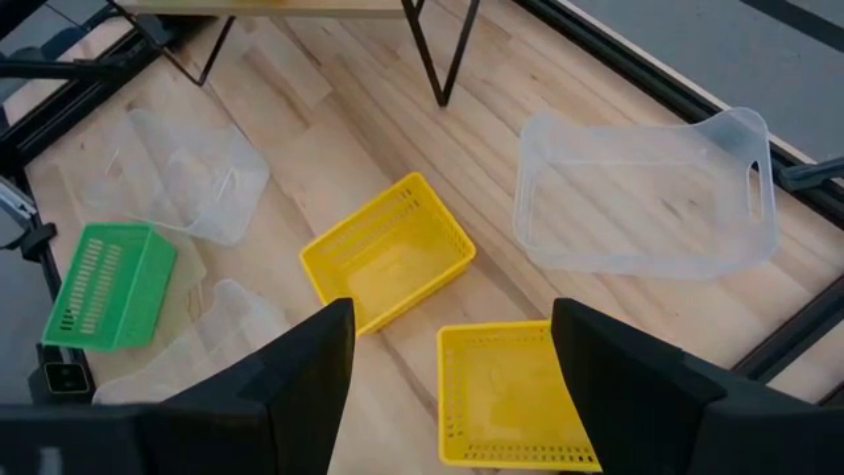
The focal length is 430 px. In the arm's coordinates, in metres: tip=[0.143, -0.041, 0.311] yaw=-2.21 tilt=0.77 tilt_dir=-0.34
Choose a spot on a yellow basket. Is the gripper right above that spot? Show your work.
Yellow basket: at (388, 256)
Where the gripper would land: (522, 380)
Error right in the picture ≈ -0.137 m
Error up in the picture ≈ 0.134 m
Picture right, in the arm's axes = (cos(yaw), sin(yaw)) = (cos(-2.21), sin(-2.21)) = (-0.597, -0.803)
Picture up, in the arm's axes = (-sin(yaw), cos(yaw)) = (0.803, -0.597)
Move = error right × picture right + error up × picture up = -0.137 × (-0.597, -0.803) + 0.134 × (0.803, -0.597) = (0.189, 0.030) m
Goal = tip + move = (0.143, -0.041) + (0.189, 0.030) = (0.332, -0.011) m
Distance to move = √(0.189² + 0.030²) = 0.191 m
Lined up (within 0.02 m)? 0.191 ≥ 0.02, so no
